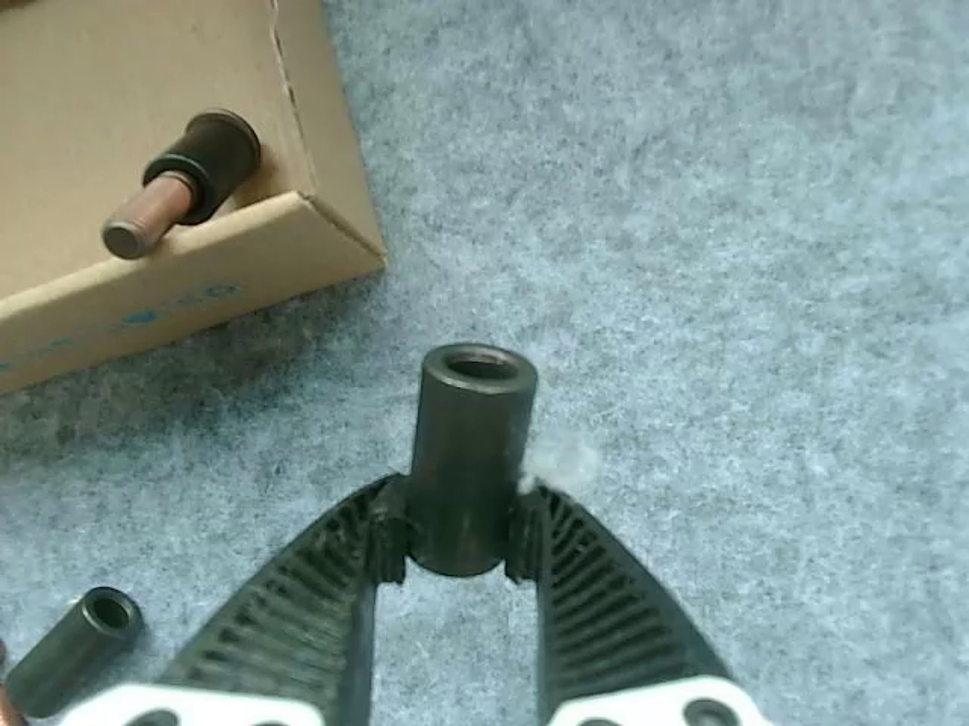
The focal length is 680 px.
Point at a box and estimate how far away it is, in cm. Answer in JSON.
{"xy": [106, 79], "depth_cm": 21.8}
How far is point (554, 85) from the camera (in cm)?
19.1
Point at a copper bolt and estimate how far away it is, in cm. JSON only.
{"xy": [132, 230], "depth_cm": 14.0}
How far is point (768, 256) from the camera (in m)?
0.175
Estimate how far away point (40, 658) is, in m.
0.185
